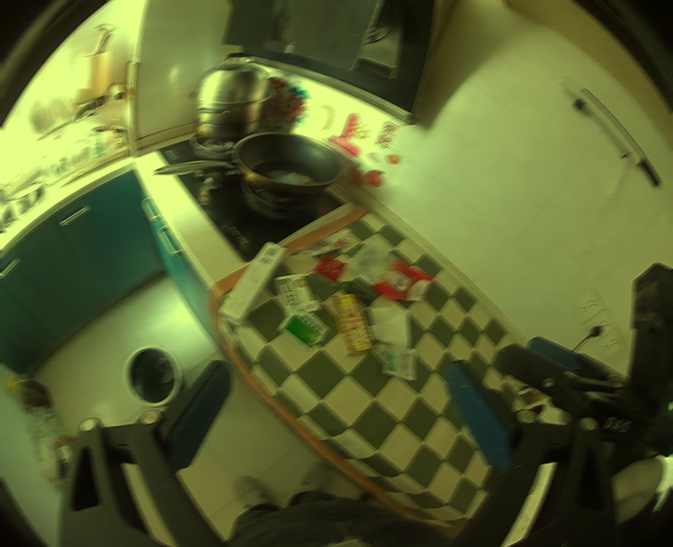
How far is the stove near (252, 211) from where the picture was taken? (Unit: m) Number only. 0.660
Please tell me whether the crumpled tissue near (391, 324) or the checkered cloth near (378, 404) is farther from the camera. crumpled tissue
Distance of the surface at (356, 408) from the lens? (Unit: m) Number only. 0.452
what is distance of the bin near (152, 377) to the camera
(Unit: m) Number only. 0.818
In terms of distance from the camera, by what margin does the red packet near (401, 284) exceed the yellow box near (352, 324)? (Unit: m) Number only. 0.127
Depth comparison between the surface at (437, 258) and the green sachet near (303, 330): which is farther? surface at (437, 258)
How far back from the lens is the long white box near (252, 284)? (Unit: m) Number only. 0.496
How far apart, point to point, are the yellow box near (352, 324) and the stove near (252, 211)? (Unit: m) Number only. 0.412
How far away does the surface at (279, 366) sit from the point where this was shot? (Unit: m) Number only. 0.460
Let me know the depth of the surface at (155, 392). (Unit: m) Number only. 0.797
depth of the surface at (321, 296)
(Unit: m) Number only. 0.574
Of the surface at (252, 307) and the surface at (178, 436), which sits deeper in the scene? surface at (252, 307)
